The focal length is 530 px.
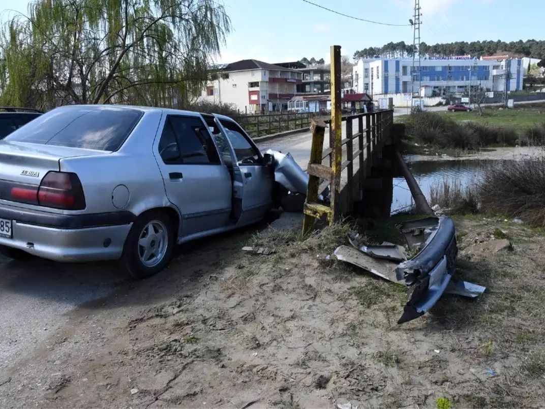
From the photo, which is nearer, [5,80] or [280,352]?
[280,352]

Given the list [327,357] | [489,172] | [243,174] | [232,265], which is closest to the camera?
[327,357]

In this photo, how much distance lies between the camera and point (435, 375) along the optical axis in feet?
10.3

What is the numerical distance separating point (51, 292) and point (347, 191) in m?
4.73

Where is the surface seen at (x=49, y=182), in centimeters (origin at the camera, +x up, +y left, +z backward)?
(17, 172, -408)

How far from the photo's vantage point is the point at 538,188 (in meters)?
9.55

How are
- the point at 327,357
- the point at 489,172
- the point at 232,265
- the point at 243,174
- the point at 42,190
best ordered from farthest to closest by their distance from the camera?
the point at 489,172 → the point at 243,174 → the point at 232,265 → the point at 42,190 → the point at 327,357

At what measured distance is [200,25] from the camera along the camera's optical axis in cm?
1430

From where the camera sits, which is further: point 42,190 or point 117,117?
point 117,117

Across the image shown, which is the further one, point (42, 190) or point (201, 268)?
point (201, 268)

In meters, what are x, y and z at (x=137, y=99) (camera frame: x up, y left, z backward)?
(2.76, 3.57, -14.02)

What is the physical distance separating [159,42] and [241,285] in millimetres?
10794

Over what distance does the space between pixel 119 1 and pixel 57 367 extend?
11.7 metres

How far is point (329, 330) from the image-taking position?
3694mm

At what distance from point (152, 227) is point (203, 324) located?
1.28 m

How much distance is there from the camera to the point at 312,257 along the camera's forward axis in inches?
191

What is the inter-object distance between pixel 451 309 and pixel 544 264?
5.74ft

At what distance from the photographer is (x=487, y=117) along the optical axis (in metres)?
53.0

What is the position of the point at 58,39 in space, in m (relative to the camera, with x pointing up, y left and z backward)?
(4.04, 5.23, -12.95)

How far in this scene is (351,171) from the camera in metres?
8.50

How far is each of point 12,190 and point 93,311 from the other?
3.81ft

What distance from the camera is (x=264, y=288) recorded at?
439cm

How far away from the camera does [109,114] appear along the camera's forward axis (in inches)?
200
